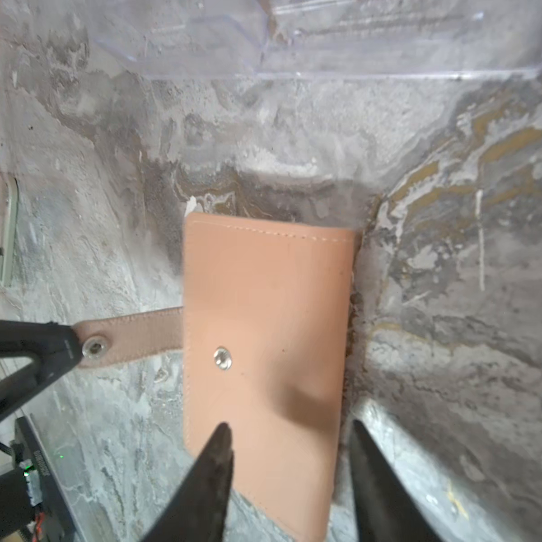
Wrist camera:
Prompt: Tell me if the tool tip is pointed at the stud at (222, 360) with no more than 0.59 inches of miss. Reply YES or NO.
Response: NO.

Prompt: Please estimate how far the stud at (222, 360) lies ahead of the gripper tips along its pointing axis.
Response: Looks like 1.2 inches.

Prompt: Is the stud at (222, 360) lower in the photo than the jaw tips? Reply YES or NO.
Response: NO.

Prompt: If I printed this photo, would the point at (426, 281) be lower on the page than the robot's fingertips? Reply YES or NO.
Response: NO.

